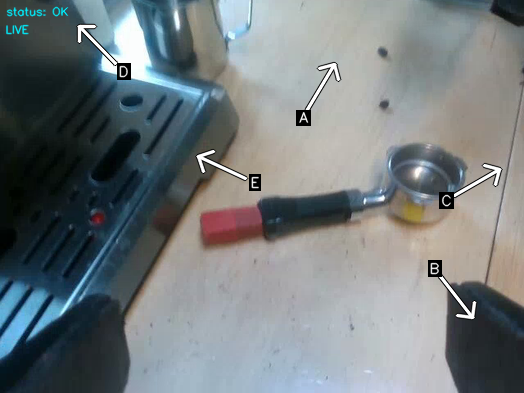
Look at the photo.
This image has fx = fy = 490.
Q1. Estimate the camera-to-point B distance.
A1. 10.4 cm

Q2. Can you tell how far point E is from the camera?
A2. 40.4 cm

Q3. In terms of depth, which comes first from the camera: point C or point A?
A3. Point C

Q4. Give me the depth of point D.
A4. 42.2 cm

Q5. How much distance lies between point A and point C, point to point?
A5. 19.6 cm

